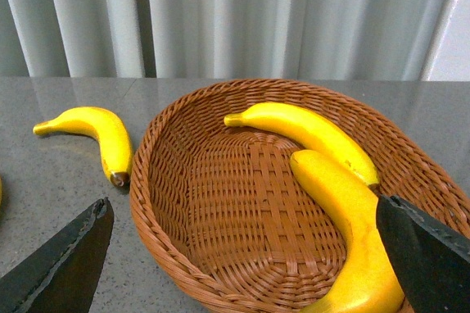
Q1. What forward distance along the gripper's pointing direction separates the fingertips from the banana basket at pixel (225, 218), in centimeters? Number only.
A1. 14.1

